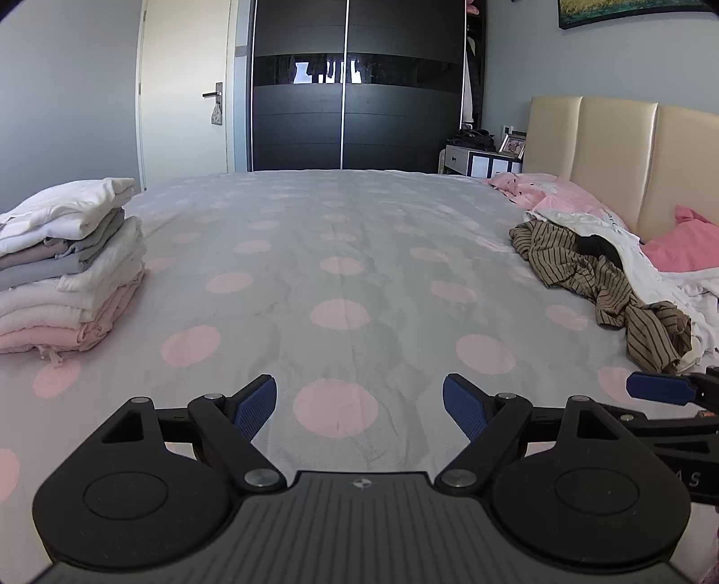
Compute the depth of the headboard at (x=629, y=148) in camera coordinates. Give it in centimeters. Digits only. 84.1
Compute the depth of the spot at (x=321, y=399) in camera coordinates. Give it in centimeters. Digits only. 28.9
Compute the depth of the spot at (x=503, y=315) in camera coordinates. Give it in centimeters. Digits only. 43.2
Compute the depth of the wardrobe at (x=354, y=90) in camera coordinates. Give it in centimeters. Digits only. 209.7
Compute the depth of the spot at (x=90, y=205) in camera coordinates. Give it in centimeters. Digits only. 26.5
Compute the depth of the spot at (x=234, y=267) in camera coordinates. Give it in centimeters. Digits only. 52.0
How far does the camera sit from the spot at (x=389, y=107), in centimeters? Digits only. 216.8
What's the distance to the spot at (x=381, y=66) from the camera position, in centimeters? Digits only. 201.0
